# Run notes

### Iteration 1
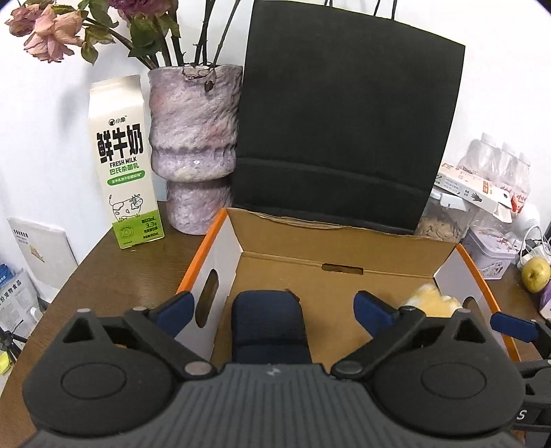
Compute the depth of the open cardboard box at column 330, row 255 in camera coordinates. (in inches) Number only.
12.9

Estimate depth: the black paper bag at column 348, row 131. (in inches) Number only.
10.6

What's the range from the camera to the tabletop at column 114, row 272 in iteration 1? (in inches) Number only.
11.4

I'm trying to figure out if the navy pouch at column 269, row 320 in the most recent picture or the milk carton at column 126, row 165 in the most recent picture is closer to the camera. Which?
navy pouch


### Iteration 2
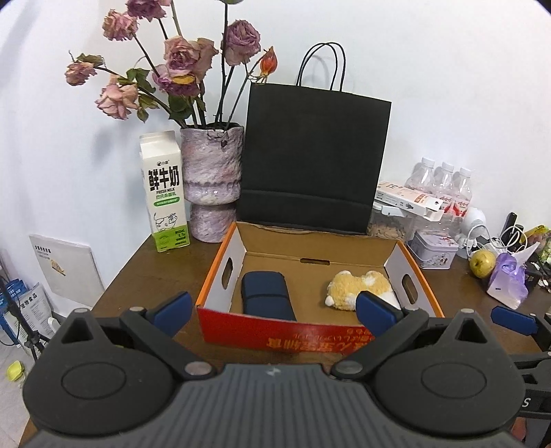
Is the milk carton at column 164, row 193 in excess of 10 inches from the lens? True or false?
true

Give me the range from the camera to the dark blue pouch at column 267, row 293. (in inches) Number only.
14.5

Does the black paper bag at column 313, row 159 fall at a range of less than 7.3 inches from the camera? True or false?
false

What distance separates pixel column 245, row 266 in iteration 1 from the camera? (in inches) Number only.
12.7

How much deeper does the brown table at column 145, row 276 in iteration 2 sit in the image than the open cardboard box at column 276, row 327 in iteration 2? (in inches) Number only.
5.4


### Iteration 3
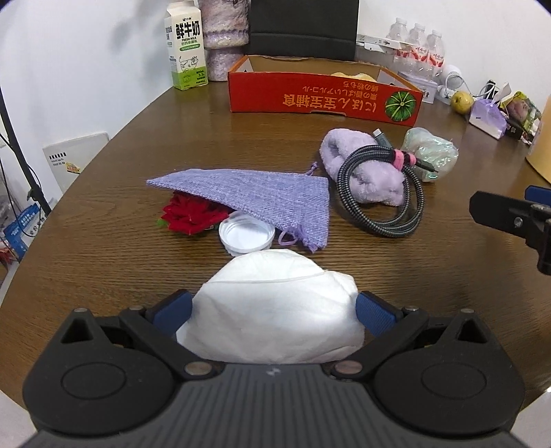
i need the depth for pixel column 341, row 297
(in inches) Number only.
5.1

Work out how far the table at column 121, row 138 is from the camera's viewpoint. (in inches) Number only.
13.7


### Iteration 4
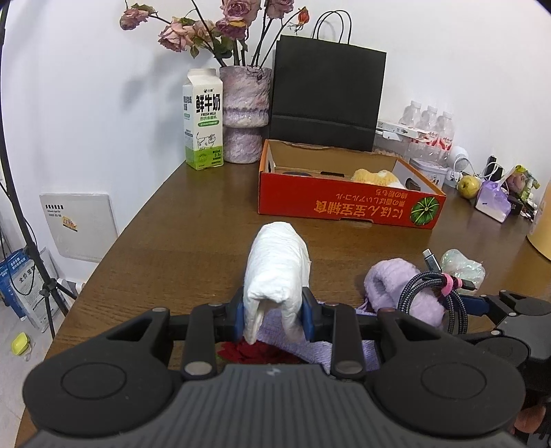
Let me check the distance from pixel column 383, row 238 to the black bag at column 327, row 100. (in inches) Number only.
13.8


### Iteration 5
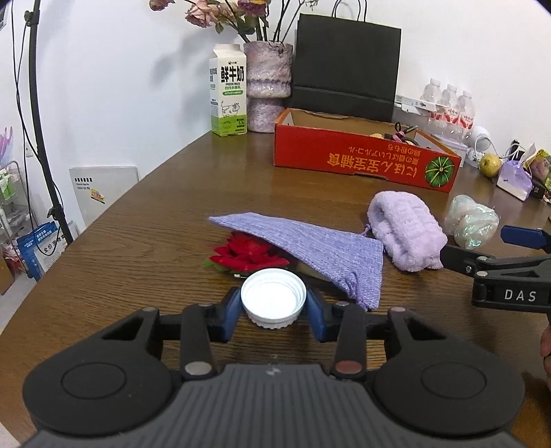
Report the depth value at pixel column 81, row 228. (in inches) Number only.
41.1


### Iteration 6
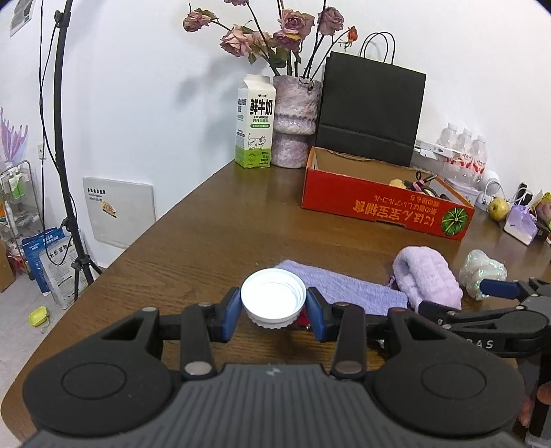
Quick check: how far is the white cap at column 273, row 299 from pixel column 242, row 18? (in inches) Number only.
31.2

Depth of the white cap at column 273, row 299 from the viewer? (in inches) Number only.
5.5

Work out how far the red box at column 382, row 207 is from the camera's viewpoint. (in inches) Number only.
15.8

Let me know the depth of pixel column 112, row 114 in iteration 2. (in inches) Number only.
12.0

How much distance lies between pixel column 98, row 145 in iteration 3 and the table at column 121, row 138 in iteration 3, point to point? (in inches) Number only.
24.7

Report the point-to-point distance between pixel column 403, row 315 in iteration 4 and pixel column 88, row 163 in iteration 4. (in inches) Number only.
38.0

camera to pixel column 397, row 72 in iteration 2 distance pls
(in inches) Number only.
17.3

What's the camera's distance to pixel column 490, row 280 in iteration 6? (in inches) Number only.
8.2

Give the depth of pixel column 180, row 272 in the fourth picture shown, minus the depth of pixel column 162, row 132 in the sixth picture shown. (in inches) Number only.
-19.4

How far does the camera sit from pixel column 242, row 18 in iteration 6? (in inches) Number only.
22.3

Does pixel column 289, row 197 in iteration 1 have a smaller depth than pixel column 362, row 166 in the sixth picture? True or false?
true

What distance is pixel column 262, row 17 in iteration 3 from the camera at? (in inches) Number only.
17.5

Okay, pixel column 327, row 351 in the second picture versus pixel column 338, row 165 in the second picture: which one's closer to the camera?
pixel column 327, row 351 in the second picture

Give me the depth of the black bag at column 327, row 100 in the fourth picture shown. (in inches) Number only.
20.8

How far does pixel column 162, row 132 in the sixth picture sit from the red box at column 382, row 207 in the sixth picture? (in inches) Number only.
29.0

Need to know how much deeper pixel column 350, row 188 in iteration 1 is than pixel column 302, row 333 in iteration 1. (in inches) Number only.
3.2

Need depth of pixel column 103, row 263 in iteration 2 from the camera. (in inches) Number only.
29.2

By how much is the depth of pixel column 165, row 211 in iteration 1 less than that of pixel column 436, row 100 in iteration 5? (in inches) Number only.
6.4

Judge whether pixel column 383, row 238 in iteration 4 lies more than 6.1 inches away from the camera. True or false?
true

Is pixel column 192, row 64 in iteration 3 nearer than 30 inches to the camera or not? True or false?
true

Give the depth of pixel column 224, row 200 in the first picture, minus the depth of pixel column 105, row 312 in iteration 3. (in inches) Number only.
8.3

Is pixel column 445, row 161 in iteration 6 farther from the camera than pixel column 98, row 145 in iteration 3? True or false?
false

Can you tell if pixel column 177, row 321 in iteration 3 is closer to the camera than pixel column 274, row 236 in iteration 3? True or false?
true

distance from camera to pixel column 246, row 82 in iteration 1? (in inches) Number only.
9.9

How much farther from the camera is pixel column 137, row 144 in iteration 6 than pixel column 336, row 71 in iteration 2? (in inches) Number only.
14.3

